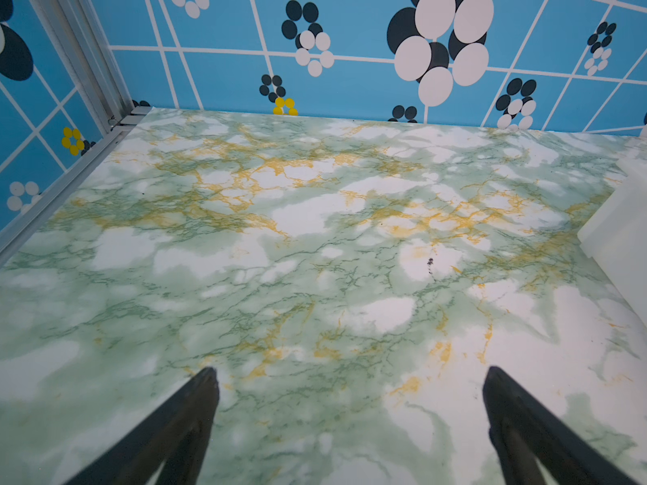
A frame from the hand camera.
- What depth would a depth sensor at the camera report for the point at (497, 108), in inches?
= 16.9
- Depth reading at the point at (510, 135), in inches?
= 15.3
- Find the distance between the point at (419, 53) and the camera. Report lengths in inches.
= 14.9
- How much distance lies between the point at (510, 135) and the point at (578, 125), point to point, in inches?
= 7.8
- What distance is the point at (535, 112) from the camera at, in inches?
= 17.1
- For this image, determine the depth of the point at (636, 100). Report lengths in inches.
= 16.5
